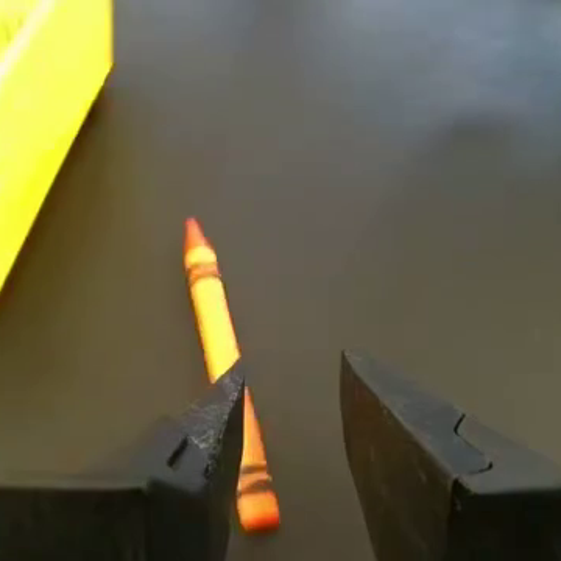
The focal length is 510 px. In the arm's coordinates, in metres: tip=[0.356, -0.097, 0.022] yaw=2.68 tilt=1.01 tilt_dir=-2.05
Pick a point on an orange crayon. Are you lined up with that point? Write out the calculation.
Orange crayon: pixel (254, 493)
Where the gripper would land if lowered straight down: (270, 419)
Error right in the image: about -0.005 m
Error up in the image: about -0.018 m
Image right, in the arm's axes = (cos(yaw), sin(yaw)) = (cos(2.68), sin(2.68)) = (-0.895, 0.445)
Image up, in the arm's axes = (-sin(yaw), cos(yaw)) = (-0.445, -0.895)
Move = error right * image right + error up * image up = -0.005 * (-0.895, 0.445) + (-0.018) * (-0.445, -0.895) = (0.012, 0.014) m
Goal = tip + move = (0.356, -0.097) + (0.012, 0.014) = (0.368, -0.083) m
Distance to move = sqrt(0.012^2 + 0.014^2) = 0.018 m
Lined up (within 0.02 m)? 0.018 < 0.02, so yes
